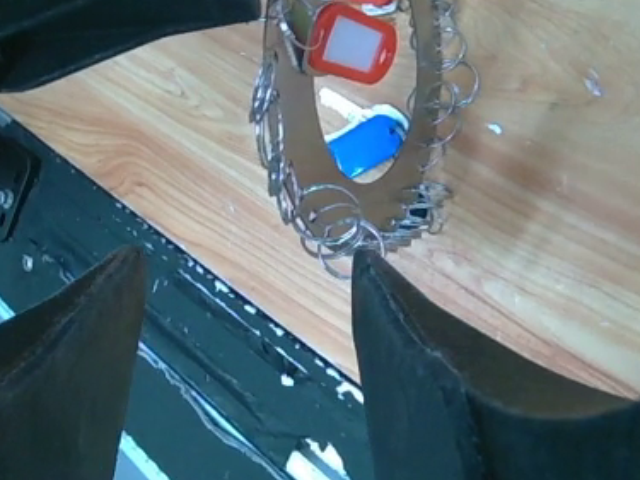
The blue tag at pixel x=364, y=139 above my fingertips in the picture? yes
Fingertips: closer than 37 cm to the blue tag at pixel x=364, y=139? yes
